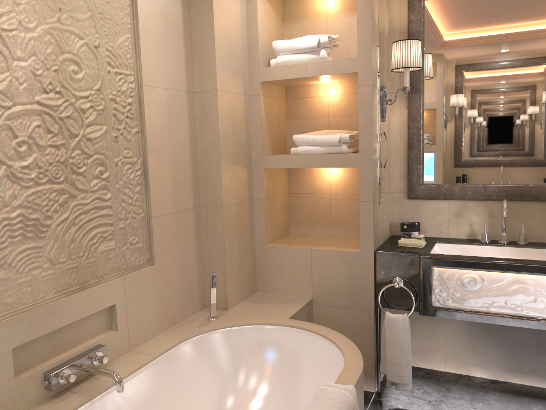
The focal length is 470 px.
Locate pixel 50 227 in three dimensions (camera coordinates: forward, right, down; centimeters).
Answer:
(184, -87, 9)

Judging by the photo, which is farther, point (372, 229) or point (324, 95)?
point (324, 95)

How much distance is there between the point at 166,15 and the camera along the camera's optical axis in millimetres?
2399

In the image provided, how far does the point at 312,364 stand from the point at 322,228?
3.52 feet

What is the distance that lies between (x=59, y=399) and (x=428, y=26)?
2739 mm

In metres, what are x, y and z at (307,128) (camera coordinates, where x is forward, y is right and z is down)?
(3.16, 0.23, -0.51)

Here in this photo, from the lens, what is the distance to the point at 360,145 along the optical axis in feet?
8.68

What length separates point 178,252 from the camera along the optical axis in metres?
2.54

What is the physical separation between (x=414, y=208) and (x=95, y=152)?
1974 mm

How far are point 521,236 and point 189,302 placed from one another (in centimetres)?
194

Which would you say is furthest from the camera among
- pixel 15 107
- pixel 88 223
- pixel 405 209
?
pixel 405 209

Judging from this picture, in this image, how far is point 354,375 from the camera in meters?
1.92

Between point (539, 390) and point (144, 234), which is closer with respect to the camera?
point (144, 234)

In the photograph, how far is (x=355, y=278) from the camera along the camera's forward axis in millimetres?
2759

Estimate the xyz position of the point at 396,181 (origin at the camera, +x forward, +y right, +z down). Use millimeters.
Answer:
(3076, 807, -151)

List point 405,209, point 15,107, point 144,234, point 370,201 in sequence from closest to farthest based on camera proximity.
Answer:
1. point 15,107
2. point 144,234
3. point 370,201
4. point 405,209

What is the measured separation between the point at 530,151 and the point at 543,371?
128 cm

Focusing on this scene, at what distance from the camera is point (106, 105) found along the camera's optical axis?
2084 mm

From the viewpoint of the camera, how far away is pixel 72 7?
1.91 m

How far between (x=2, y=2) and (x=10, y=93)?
0.31m

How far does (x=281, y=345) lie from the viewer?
2479 millimetres

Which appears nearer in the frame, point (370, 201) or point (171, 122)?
point (171, 122)

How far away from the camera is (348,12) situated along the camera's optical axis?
295cm
